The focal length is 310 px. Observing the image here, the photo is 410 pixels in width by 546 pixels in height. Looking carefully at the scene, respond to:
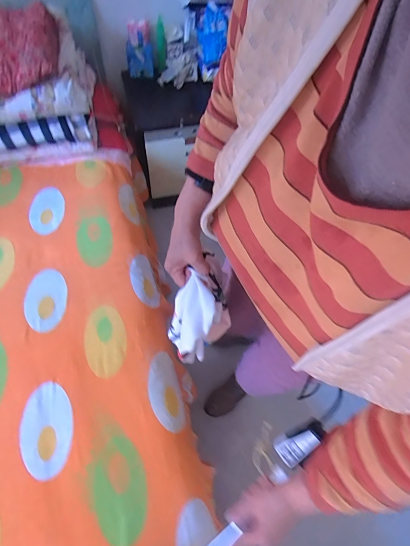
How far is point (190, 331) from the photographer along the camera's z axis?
531 mm

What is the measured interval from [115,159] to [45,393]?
96.0 cm

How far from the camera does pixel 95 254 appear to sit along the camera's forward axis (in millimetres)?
988

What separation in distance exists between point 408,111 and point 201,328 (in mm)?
422

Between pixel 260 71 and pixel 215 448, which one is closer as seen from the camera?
pixel 260 71

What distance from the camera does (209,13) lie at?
4.123 feet

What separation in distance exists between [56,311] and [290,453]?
72.0 cm

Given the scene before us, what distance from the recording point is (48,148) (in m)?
1.17

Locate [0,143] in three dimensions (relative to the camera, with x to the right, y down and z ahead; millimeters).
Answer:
(-741, -470, 1111)

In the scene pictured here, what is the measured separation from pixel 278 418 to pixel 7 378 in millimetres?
936

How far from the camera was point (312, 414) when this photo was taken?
1156 mm

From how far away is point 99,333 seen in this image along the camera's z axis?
0.84m

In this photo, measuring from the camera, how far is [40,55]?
95.7 cm

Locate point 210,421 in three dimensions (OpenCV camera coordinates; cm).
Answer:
(2.0, 56.0, 115.4)

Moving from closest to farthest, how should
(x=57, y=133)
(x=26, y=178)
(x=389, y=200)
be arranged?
(x=389, y=200) → (x=57, y=133) → (x=26, y=178)

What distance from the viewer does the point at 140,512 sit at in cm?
66.9

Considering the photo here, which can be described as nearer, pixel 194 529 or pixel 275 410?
pixel 194 529

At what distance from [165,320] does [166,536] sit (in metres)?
0.50

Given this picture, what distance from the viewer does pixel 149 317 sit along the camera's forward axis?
0.90 metres

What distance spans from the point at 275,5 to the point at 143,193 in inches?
57.71

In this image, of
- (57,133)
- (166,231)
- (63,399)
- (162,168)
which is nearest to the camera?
(63,399)

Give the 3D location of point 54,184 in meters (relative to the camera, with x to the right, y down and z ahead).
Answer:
(-0.567, -0.334, 1.158)

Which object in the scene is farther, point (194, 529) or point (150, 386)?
point (150, 386)
